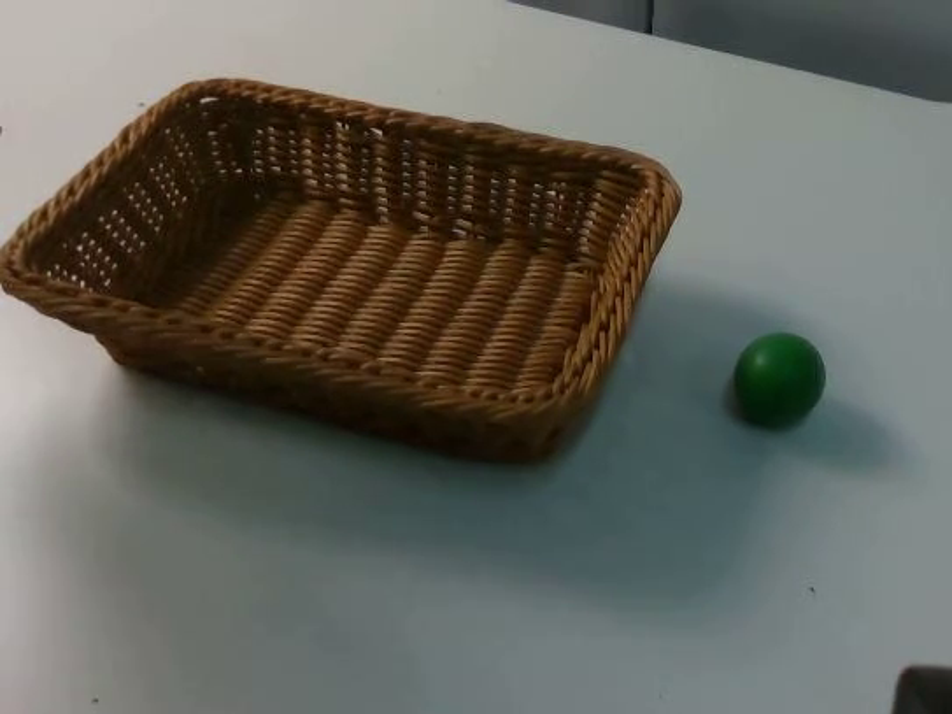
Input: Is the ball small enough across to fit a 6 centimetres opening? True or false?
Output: True
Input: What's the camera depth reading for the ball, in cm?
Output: 49.2
